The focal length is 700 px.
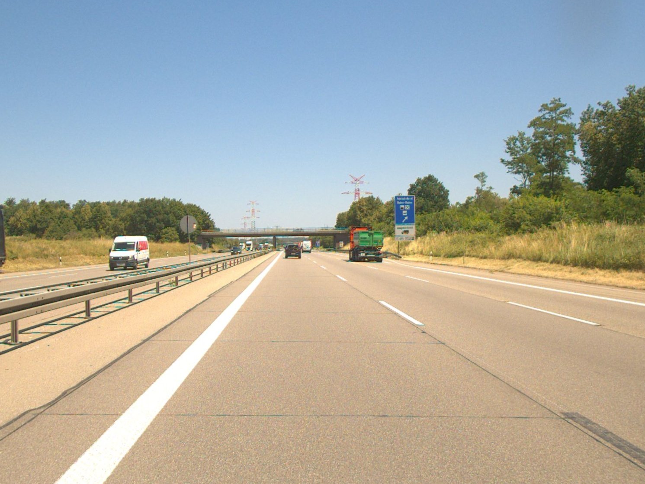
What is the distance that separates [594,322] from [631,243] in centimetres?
2260

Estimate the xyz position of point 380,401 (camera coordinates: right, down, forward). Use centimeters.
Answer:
(58, 152, 697)

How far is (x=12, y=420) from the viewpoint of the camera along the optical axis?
19.8 feet

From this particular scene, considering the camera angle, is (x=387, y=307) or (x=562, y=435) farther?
(x=387, y=307)

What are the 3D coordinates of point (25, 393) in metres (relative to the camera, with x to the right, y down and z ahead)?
(-3.03, 1.47, 7.05)

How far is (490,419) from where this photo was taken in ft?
20.7

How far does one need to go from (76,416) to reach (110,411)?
0.30 metres

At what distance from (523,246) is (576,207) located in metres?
10.4

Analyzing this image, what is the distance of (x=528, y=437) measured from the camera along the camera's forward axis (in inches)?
226

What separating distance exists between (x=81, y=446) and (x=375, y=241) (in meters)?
67.0

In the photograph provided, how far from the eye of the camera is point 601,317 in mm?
15991

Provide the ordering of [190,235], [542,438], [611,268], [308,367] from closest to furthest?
[542,438]
[308,367]
[190,235]
[611,268]

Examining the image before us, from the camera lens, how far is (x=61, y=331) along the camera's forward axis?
12.4 meters

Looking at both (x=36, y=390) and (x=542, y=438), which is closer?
(x=542, y=438)

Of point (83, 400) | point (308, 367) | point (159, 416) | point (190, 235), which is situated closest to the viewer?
point (159, 416)

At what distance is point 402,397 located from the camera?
7132 millimetres

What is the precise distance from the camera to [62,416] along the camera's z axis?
616 cm

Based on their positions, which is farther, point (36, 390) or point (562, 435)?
point (36, 390)

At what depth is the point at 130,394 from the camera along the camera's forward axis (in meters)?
7.15

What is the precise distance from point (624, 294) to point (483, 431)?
20.9 m

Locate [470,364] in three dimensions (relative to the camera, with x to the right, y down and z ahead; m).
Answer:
(1.96, 1.54, 9.29)

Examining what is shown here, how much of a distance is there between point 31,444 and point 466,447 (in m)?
3.33

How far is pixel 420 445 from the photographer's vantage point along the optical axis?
5.48 meters
